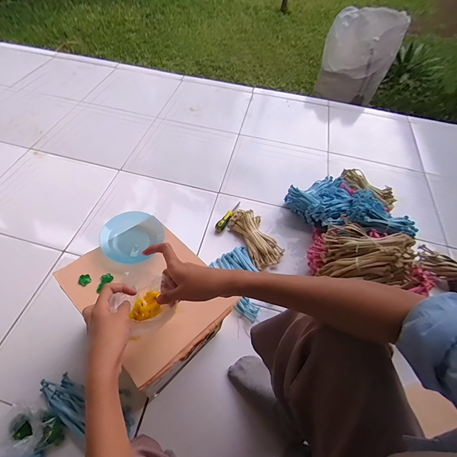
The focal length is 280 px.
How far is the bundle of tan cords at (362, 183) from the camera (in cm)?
102.7
